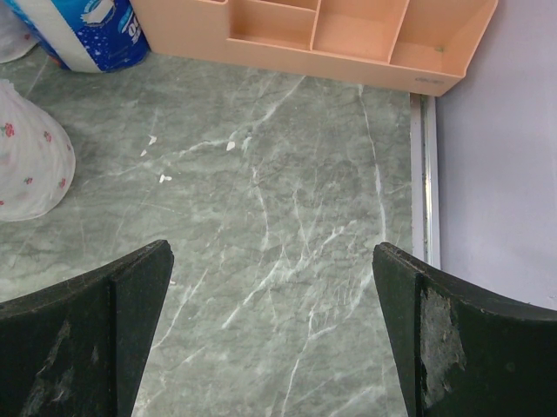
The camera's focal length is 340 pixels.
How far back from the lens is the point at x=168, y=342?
31.4 centimeters
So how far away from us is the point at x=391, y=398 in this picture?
33.1 centimeters
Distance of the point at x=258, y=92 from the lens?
36.3 centimeters
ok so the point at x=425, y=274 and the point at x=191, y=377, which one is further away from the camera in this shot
the point at x=191, y=377
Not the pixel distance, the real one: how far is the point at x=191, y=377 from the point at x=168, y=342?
3.8 centimeters
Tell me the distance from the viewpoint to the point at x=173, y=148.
34.3 centimeters
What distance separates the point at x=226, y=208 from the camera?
34.0 centimeters
